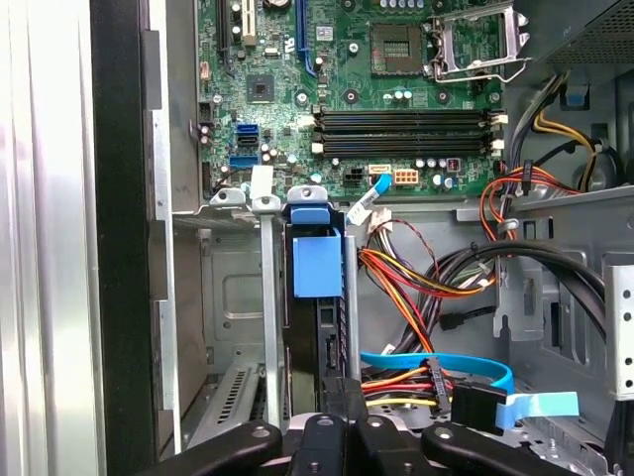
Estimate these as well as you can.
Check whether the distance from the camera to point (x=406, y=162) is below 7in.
No.
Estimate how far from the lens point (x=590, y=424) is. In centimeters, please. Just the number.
23.2
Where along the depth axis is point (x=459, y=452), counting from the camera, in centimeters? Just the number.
9.7
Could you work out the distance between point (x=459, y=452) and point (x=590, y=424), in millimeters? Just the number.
195
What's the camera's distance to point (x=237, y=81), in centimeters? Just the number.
30.6
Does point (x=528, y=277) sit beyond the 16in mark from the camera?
No.
